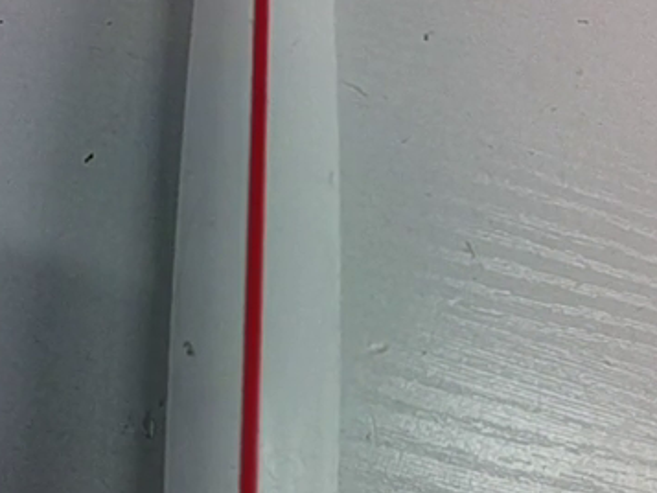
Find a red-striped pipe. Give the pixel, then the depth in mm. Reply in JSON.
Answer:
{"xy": [253, 225], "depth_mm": 102}

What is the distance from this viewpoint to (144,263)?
0.348ft

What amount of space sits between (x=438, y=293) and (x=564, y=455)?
3.7 centimetres

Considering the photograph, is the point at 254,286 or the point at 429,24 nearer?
the point at 254,286

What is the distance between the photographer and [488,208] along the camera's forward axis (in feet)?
0.38

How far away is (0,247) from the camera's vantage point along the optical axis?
0.10 m

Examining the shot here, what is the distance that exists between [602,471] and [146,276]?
3.54 inches

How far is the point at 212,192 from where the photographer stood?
105mm

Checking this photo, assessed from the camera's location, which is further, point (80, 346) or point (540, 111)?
point (540, 111)

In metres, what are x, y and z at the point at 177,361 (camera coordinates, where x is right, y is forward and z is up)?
(-0.024, 0.098, -0.019)

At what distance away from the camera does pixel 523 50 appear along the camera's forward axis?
4.92 inches

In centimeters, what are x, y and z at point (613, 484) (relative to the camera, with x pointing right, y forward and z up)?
(5.4, 10.2, -4.2)

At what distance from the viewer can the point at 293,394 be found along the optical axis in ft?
0.31

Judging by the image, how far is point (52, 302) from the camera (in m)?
0.10

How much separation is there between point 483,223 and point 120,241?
6.6 cm

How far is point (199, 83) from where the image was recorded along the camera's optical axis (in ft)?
0.37

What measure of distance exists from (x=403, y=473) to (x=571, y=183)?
0.06 meters
